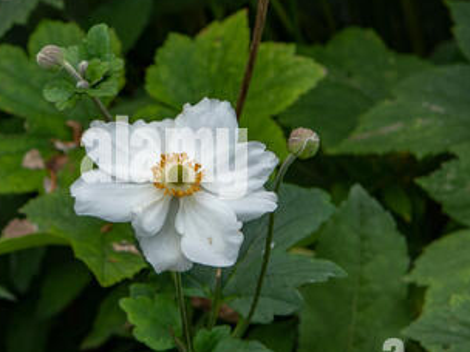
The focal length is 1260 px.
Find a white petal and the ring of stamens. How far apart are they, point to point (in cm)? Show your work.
White petal: pixel (110, 196), depth ≈ 42.5 cm
Ring of stamens: pixel (177, 175), depth ≈ 42.8 cm
Difference across the image ≈ 2.4 cm
Depth difference = 42.8 - 42.5 = 0.3 cm
Distance = sqrt(difference across the image^2 + depth difference^2) = sqrt(2.4^2 + 0.3^2) = 2.4 cm
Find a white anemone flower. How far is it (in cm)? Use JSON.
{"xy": [178, 184], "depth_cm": 43.0}
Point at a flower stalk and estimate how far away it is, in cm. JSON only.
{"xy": [265, 252], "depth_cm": 46.2}
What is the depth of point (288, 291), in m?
0.465
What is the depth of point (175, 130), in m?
0.438
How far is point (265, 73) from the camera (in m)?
0.606
